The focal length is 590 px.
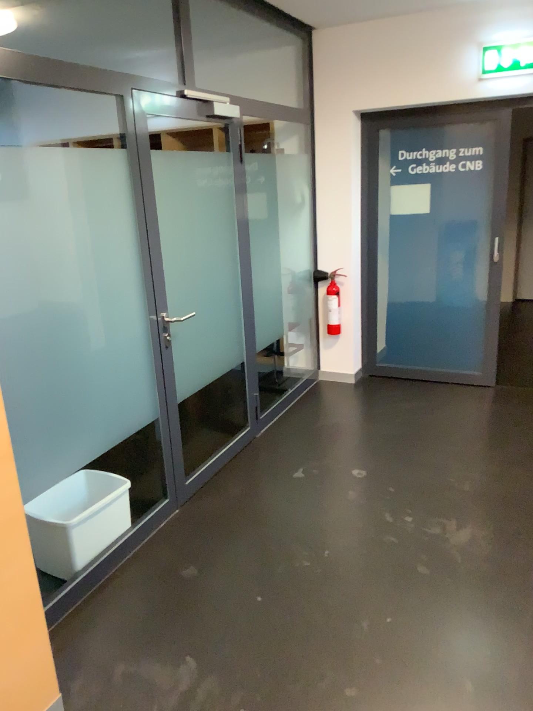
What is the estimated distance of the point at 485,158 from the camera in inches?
161

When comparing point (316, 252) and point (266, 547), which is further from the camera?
point (316, 252)

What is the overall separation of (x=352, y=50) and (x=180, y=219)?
214 cm

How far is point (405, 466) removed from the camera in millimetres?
3338

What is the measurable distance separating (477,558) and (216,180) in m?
2.28

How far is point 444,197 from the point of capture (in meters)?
4.31

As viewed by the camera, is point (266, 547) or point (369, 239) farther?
point (369, 239)

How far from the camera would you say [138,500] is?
3.11 m

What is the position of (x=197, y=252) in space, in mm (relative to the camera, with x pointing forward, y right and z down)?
(3090, -359, -500)

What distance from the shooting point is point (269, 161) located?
4516mm

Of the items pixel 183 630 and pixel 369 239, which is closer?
pixel 183 630

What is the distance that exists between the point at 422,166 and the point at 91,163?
278 centimetres

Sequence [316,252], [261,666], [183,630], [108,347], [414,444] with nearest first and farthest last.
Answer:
[261,666], [183,630], [108,347], [414,444], [316,252]

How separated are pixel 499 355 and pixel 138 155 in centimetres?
313

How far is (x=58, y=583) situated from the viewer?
2.51 m

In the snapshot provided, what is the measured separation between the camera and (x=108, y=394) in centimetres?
252

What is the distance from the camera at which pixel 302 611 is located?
89.4 inches

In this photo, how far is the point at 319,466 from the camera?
3395 millimetres

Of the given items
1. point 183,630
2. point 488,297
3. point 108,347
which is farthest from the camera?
point 488,297

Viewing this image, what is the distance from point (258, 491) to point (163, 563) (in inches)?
28.3

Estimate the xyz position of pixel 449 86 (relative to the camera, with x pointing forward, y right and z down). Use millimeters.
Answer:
(3869, 1216, -1724)

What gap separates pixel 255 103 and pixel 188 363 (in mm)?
1684

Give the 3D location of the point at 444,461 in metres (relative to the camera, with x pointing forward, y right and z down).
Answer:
(3.37, 1.03, 0.65)
